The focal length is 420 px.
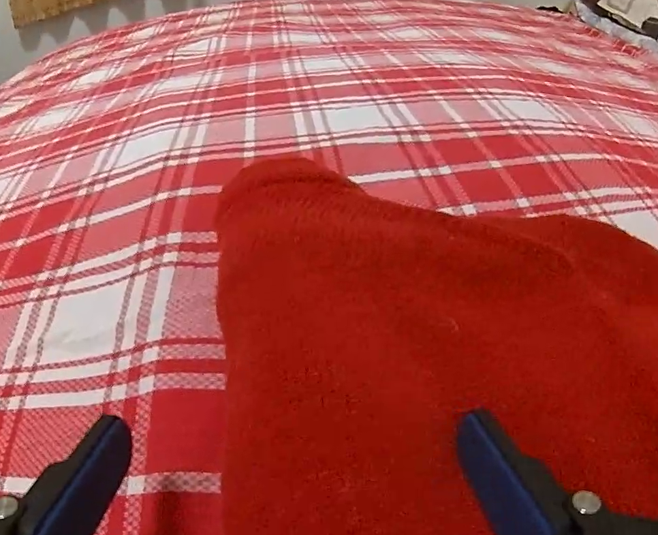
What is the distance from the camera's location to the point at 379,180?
0.239 meters

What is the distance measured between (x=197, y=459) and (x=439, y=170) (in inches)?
8.20

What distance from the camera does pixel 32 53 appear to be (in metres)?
1.447

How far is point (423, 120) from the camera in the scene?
30.0 centimetres

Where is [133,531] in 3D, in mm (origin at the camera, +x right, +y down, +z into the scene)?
(-61, 84, 102)

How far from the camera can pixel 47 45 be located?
1.448 meters

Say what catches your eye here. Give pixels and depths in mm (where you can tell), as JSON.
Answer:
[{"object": "patterned pillow", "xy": [657, 28]}, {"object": "red-and-white plaid bed", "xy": [30, 260], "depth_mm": 203}, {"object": "red knit garment", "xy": [439, 369]}]

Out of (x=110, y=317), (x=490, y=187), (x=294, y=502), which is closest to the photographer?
(x=294, y=502)

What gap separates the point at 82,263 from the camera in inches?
7.75

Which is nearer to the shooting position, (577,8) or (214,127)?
(214,127)

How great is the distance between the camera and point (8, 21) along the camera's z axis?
1.293 metres

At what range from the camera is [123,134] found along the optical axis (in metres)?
0.312

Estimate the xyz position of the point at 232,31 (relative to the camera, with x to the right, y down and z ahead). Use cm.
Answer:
(-14.8, -39.3, 59.6)

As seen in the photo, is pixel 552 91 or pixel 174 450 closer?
pixel 174 450

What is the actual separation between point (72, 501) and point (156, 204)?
0.191 metres

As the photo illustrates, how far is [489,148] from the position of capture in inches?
10.63

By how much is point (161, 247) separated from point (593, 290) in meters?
0.207

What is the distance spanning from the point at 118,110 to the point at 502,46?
1.694ft
